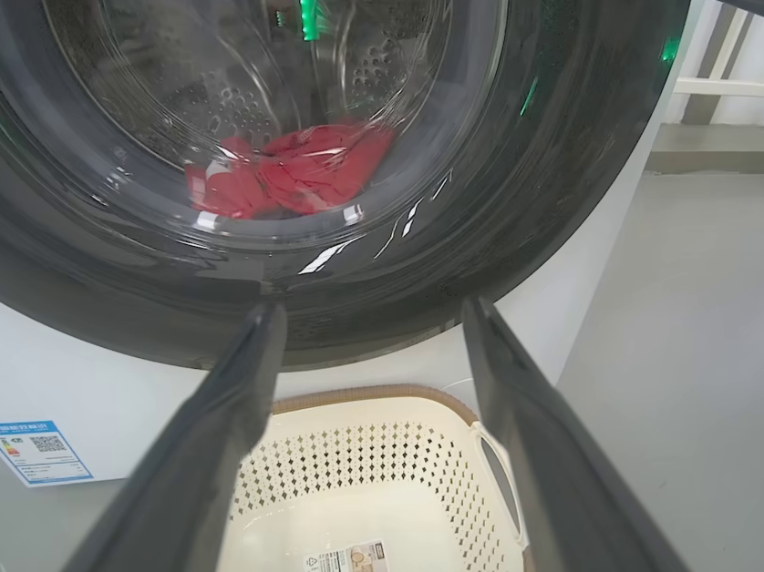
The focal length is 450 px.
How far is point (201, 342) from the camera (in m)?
0.341
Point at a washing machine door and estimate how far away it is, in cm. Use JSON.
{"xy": [80, 218], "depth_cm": 29.5}
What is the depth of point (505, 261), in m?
0.330
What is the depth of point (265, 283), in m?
0.343
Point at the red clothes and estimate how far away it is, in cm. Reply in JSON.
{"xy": [290, 171], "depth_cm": 37.8}
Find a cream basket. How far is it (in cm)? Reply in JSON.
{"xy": [372, 398], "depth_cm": 45.7}
